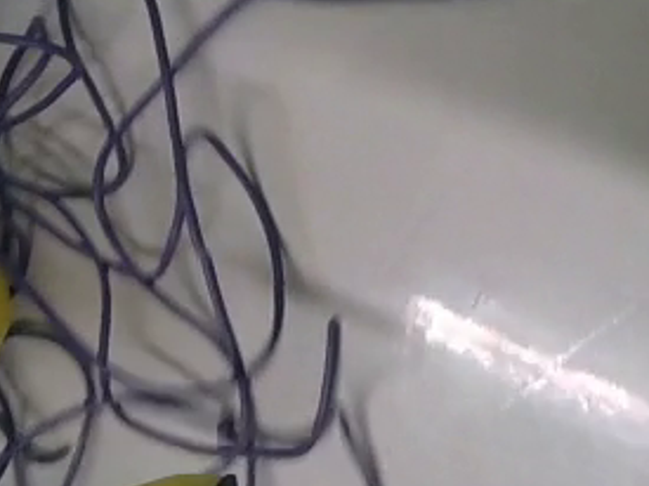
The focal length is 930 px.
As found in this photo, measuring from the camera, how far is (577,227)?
0.448 feet

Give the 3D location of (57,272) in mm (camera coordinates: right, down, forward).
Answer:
(-56, 6, 206)

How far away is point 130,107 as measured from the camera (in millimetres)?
182

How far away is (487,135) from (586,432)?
4.9 cm

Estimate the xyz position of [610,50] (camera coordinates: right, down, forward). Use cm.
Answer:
(4.1, -2.7, 12.7)

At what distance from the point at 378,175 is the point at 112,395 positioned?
0.281 ft

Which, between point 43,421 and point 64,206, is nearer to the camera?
point 64,206

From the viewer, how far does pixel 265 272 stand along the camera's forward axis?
173 mm

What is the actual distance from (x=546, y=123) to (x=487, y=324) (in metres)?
0.035

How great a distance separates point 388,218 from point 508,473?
47 mm

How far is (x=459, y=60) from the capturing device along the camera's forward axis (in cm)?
14.1

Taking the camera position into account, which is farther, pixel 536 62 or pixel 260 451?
pixel 260 451

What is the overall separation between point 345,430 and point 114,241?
0.061m

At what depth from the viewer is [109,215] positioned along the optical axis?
19.3 cm

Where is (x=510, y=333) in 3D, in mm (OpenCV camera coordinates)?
(30, 15, 147)

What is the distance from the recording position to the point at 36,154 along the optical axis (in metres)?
0.200

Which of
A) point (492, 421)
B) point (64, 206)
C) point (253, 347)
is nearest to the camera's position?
point (492, 421)

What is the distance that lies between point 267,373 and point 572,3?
0.090 meters

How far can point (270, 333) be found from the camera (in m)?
0.176

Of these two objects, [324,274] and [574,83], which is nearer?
[574,83]

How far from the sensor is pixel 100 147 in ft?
0.622

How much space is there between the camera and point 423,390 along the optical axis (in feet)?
0.524

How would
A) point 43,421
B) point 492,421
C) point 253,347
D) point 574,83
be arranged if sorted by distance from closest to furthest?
1. point 574,83
2. point 492,421
3. point 253,347
4. point 43,421
